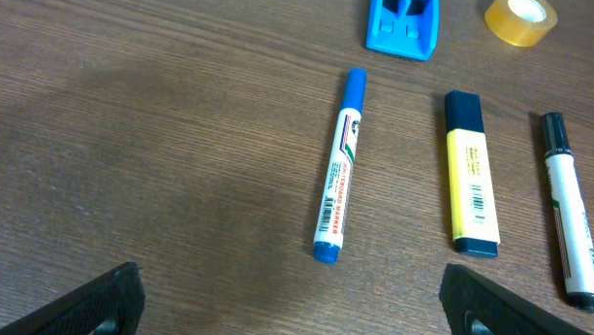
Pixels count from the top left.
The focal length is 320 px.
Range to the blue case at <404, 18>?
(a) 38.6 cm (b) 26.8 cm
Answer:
(b)
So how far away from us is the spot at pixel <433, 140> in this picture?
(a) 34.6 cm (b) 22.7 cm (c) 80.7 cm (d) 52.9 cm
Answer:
(b)
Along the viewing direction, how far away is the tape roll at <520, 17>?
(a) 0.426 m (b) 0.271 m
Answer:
(b)
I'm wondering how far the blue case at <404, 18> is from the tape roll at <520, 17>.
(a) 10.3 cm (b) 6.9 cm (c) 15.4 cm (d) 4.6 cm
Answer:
(a)
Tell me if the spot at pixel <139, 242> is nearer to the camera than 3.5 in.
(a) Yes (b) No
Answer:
(b)
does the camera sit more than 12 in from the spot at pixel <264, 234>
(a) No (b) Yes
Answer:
(a)
